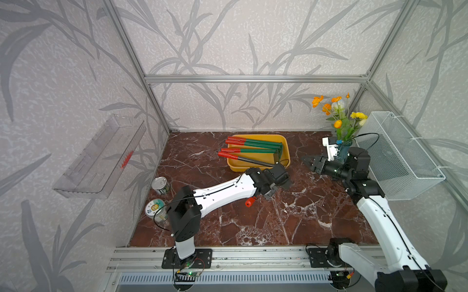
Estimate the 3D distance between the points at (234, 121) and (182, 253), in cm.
82.8
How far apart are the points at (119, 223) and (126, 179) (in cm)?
19.2
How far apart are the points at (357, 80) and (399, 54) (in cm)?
19.4
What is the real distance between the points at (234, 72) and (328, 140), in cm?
60.0
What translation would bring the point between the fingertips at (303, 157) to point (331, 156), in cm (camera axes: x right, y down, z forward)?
8.3, -0.9, -7.1
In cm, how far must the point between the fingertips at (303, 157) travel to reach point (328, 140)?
12.3
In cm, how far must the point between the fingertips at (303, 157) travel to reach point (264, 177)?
24.7
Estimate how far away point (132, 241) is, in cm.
82.6
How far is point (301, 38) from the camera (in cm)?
83.6
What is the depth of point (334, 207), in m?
0.901
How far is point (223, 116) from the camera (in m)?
1.190
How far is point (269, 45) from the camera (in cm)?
85.8
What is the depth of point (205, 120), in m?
1.217
